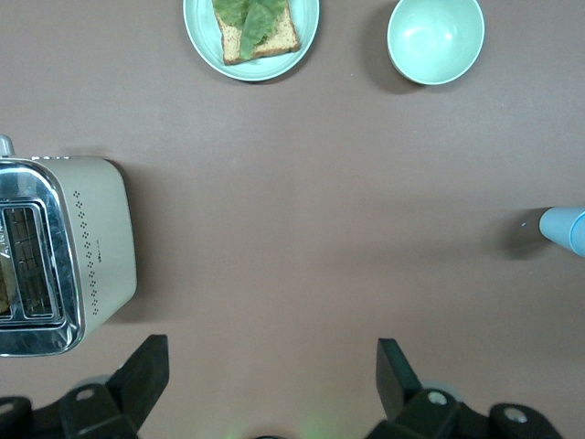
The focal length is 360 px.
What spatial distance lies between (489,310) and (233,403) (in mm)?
498

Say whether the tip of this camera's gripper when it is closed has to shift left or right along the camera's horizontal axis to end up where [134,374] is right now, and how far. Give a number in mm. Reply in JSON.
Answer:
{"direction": "left", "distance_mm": 44}

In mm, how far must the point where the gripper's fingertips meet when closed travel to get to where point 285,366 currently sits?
522

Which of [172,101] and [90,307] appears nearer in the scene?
[90,307]

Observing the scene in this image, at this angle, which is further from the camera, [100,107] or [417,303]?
[417,303]

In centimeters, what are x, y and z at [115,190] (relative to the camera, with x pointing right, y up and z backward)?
(-27.6, 5.0, -54.1)

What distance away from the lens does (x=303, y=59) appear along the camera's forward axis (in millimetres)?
549

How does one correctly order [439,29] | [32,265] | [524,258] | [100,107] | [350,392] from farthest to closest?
[350,392] > [524,258] > [100,107] > [439,29] > [32,265]

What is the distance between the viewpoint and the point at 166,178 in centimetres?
58.5

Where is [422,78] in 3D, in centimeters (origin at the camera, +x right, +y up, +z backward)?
(19.2, 21.9, -53.1)

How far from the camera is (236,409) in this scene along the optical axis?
664 mm

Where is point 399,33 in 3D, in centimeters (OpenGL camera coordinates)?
(15.6, 28.4, -52.5)

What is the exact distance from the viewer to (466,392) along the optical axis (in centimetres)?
65.6

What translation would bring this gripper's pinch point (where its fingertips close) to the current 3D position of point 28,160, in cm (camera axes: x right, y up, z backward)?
(-30.5, 13.7, -25.1)

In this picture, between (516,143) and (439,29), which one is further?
(516,143)

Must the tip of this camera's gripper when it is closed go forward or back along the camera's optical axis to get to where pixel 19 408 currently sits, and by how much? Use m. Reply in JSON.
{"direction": "back", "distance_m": 0.067}

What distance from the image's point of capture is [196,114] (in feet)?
1.856

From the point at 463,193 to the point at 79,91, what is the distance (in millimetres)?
645

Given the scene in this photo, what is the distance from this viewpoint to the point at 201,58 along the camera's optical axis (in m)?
0.550

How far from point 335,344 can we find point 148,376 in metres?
0.548

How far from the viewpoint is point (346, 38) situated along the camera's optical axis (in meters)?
0.544

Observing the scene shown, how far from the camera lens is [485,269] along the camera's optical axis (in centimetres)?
61.2

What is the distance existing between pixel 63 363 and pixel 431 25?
0.851 metres

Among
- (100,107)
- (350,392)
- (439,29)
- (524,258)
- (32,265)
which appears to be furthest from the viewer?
(350,392)

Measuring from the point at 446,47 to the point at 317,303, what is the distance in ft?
1.503

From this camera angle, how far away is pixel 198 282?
2.028ft

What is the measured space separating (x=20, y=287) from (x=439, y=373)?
2.213 feet
